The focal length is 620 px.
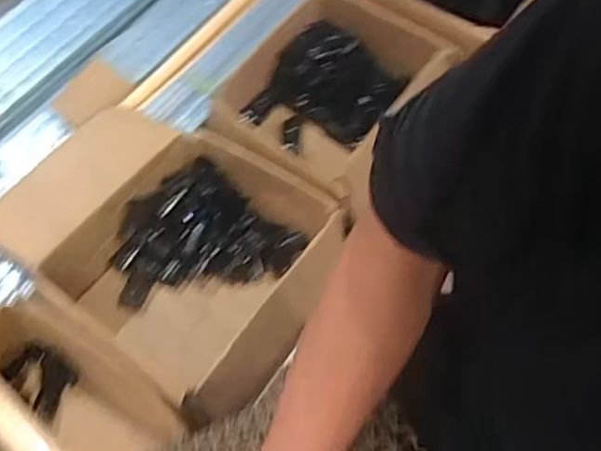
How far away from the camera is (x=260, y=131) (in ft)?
3.30

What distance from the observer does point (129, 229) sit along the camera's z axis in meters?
0.91

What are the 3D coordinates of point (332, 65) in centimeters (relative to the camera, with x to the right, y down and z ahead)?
(5.0, -27.1, 108.2)

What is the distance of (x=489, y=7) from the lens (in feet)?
3.69

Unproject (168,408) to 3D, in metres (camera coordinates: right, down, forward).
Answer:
(-0.151, 0.208, 0.685)

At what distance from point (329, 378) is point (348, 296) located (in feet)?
0.19

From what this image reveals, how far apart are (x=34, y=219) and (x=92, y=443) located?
0.976 ft

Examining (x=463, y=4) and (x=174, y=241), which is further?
(x=463, y=4)

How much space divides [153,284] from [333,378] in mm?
536

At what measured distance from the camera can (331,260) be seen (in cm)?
79.9

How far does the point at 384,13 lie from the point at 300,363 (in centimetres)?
80.2

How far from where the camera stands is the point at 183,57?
3.588 ft

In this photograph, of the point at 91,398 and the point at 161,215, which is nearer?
the point at 91,398

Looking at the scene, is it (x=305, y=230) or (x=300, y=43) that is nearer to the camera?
(x=305, y=230)

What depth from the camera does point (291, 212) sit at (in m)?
0.90

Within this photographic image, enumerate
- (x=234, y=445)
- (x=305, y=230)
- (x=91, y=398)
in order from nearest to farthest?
(x=234, y=445)
(x=91, y=398)
(x=305, y=230)

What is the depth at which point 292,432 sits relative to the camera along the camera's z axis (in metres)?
0.41

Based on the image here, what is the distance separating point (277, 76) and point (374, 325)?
2.429 feet

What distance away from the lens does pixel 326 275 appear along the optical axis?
799 millimetres

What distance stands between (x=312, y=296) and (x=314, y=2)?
546mm

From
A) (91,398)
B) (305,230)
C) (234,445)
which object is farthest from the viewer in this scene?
(305,230)

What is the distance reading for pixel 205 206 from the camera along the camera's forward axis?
0.91 metres

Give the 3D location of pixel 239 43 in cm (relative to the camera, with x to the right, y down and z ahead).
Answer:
(-10.8, -31.0, 106.8)
